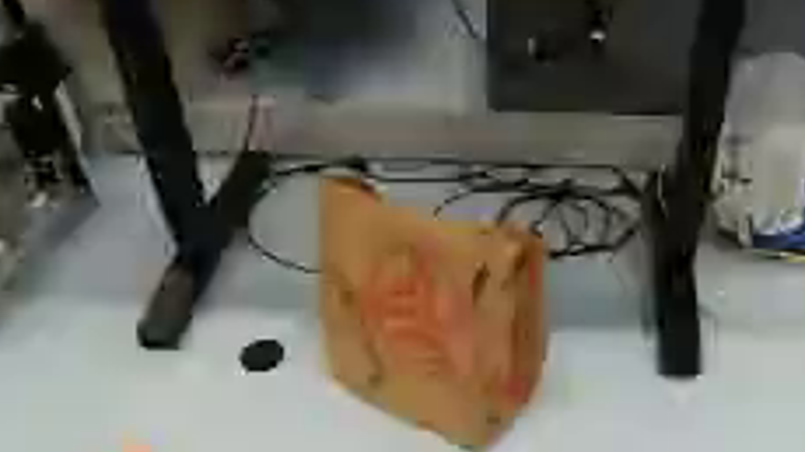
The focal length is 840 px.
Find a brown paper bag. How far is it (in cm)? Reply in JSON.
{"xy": [428, 299], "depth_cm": 121.2}
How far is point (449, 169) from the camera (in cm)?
185.1
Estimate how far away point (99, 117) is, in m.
1.839
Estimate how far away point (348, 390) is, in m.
1.341
